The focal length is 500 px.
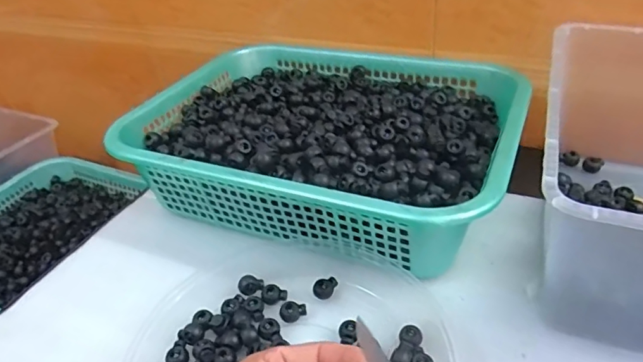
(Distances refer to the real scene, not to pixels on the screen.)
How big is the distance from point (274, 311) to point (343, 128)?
0.19 meters

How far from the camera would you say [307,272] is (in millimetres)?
457

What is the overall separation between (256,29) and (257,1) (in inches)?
1.88

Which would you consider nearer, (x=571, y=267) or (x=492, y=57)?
(x=571, y=267)

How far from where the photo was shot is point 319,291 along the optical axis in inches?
16.99

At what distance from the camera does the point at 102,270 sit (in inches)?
19.52

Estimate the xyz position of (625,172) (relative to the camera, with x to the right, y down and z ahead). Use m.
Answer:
(0.321, -0.009, 0.527)

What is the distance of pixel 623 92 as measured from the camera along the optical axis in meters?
0.51

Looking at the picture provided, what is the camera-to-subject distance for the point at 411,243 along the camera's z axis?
15.92 inches

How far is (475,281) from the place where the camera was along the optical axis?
1.448 feet

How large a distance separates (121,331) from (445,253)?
0.31 metres

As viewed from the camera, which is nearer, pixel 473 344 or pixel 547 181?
pixel 547 181

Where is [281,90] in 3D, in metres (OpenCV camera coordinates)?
(-0.049, -0.112, 0.614)

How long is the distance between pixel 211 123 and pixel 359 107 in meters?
0.17

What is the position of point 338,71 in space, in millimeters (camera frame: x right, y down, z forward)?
(22, -142, 644)

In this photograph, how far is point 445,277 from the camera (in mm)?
449

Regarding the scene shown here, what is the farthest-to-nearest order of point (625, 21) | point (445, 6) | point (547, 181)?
point (445, 6), point (625, 21), point (547, 181)

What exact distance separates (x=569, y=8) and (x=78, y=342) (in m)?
0.58

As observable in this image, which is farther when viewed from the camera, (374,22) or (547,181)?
(374,22)

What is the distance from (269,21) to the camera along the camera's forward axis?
684mm

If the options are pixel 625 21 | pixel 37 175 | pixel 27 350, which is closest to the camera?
pixel 27 350

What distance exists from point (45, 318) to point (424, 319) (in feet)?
1.12

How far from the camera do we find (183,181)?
0.48 meters
